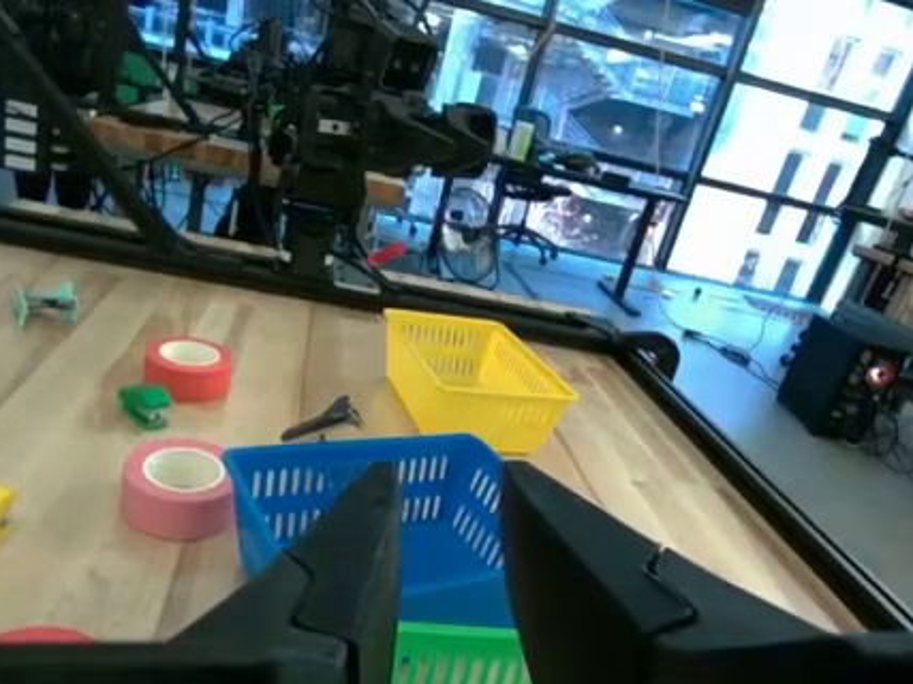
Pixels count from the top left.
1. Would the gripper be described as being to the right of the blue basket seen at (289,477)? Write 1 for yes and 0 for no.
1
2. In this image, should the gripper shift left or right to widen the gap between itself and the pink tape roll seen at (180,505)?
Right
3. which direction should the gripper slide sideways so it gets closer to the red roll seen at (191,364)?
Left
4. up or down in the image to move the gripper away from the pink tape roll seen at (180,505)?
Up
